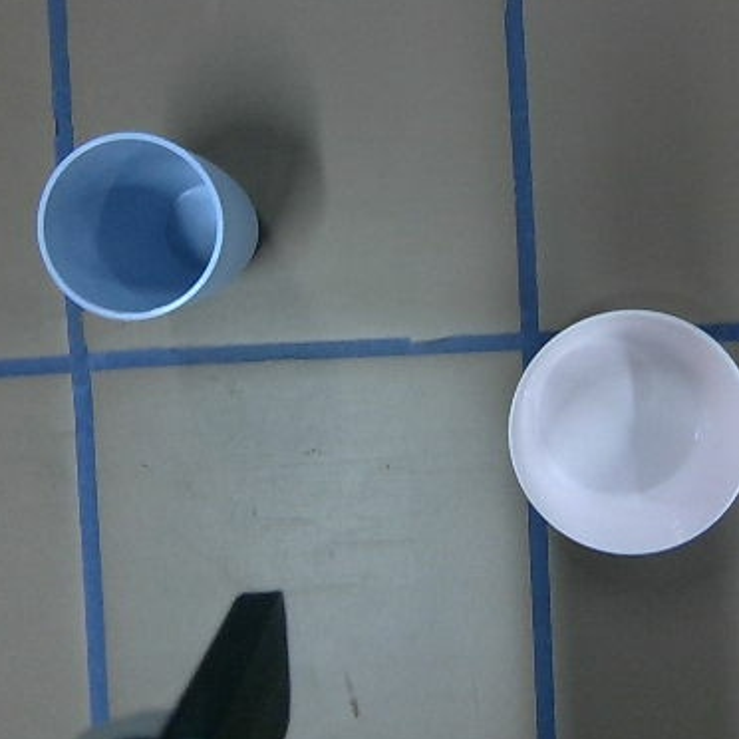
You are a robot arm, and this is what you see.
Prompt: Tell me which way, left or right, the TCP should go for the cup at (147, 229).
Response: Hmm, left.

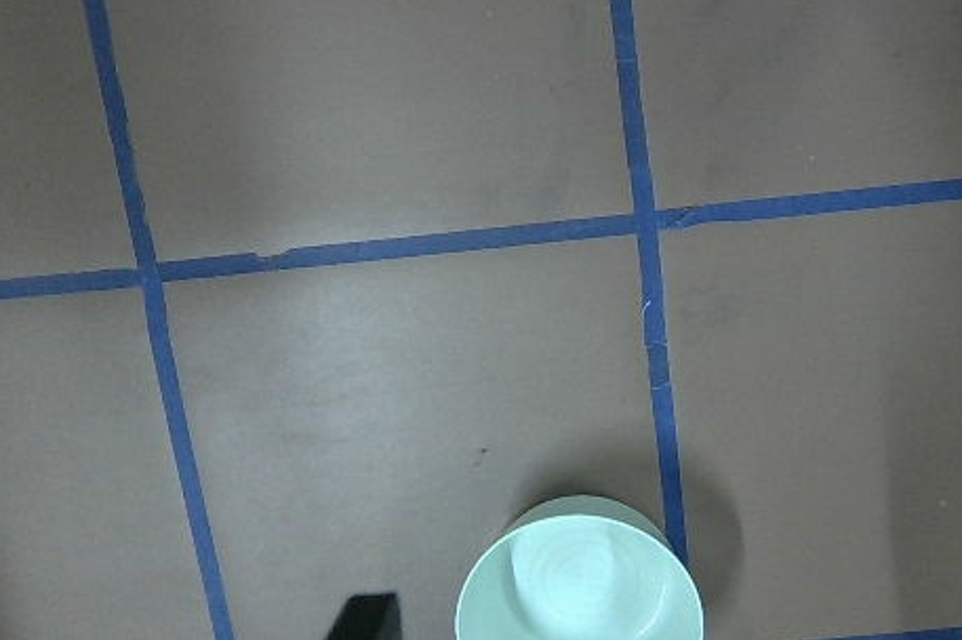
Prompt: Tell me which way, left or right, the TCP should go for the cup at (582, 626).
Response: Hmm, left.

